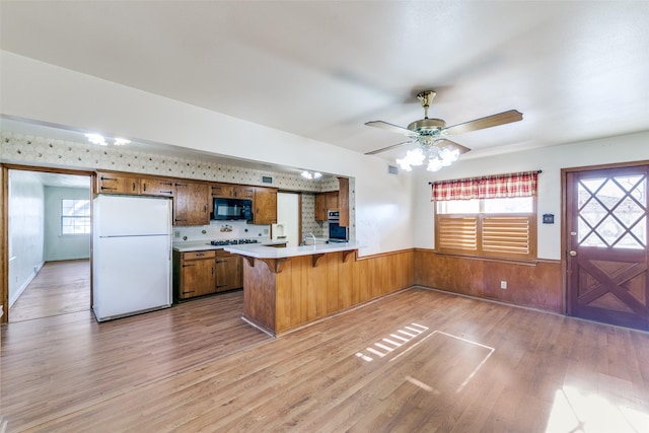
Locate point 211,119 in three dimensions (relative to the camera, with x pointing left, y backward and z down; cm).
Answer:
(118, -282, -101)

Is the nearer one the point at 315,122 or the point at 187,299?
the point at 315,122

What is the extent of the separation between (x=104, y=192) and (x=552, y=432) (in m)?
5.75

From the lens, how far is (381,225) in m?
4.93

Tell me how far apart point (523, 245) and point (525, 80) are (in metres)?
3.14

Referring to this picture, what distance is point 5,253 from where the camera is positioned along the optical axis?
11.7 feet

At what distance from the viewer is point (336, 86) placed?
2291 mm

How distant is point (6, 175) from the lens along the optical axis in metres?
3.59

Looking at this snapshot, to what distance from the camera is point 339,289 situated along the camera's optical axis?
13.5ft

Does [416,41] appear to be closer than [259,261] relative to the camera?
Yes

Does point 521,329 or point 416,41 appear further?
point 521,329

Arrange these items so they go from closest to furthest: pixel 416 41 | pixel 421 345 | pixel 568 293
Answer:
pixel 416 41, pixel 421 345, pixel 568 293

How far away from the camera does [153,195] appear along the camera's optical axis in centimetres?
454

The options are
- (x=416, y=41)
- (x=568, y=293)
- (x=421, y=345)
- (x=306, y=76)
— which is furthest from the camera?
(x=568, y=293)

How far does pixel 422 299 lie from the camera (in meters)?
4.75

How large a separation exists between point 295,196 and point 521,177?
4519 millimetres

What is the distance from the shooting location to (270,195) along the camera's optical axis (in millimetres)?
6012

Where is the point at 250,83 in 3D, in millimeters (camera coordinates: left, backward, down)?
(613, -2254, -1108)

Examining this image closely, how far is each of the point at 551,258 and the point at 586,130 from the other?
1.89 meters

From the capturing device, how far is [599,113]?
283 centimetres

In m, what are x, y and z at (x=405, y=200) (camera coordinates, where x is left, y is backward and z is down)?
(-1.63, -5.46, -0.33)

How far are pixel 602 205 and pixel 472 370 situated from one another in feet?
10.6

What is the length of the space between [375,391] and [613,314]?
12.4 feet
